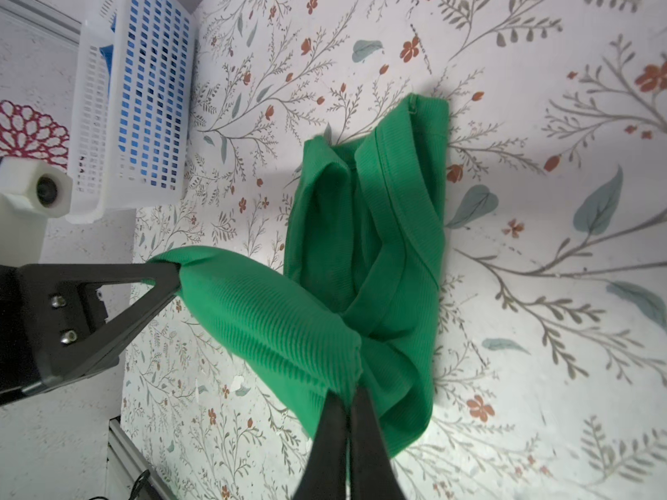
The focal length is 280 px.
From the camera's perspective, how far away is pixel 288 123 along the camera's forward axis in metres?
0.29

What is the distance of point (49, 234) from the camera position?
1.838 ft

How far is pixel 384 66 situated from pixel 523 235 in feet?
0.53

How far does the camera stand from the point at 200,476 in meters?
0.37

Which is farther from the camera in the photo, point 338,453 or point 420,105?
point 420,105

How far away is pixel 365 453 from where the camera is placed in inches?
2.59

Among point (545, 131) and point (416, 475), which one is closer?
point (545, 131)

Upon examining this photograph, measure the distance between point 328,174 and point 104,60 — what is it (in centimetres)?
57.4

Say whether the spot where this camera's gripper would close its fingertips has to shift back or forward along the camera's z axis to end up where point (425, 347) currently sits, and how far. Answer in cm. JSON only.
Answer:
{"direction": "forward", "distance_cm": 8.2}

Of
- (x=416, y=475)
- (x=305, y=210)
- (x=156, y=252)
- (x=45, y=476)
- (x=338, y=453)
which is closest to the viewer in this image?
(x=338, y=453)

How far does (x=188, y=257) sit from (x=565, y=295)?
0.738 feet

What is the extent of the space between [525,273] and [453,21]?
16.5 centimetres

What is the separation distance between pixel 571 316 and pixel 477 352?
0.05 m

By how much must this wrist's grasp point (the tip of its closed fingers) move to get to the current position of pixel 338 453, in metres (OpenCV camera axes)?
(-0.003, -0.004, -0.029)

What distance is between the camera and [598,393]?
5.13 inches

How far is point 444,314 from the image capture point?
181 mm

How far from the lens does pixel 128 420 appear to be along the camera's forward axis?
555mm

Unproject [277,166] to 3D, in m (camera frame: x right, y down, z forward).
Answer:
(-0.060, -0.085, 0.304)

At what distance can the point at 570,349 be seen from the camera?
138 millimetres

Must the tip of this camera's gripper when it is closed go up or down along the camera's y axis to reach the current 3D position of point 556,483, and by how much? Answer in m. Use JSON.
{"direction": "down", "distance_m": 0.065}

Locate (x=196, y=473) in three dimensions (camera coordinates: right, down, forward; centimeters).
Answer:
(-17.7, 27.2, 38.1)

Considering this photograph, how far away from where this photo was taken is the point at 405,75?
0.678 ft

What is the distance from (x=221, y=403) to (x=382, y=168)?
0.33m

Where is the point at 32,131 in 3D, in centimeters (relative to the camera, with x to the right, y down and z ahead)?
(-55.3, -20.6, 54.2)

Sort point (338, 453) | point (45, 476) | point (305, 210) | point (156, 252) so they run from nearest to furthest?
point (338, 453) < point (305, 210) < point (156, 252) < point (45, 476)

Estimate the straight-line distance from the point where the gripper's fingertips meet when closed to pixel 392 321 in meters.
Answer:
0.10

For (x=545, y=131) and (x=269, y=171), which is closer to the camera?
(x=545, y=131)
